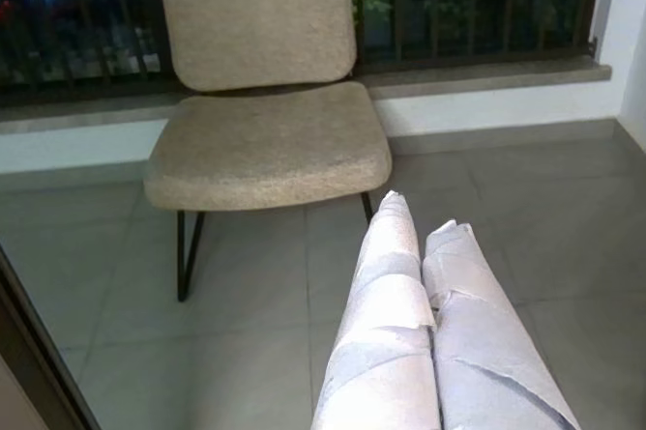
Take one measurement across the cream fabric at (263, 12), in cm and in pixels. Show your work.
Physical span: about 51.2 cm
Endpoints: (167, 20), (350, 5)
Apparent span = sqrt((350 - 167)^2 + (20 - 5)^2) = 184 px
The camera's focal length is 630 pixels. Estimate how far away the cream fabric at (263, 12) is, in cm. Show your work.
Distance = focal length * physical span / apparent span = 630 * 51.2 / 184 = 175.3 cm
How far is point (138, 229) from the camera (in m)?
2.028
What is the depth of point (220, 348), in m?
1.654
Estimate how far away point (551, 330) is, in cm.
162.7
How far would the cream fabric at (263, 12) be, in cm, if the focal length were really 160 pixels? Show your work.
Distance = focal length * physical span / apparent span = 160 * 51.2 / 184 = 44.5 cm
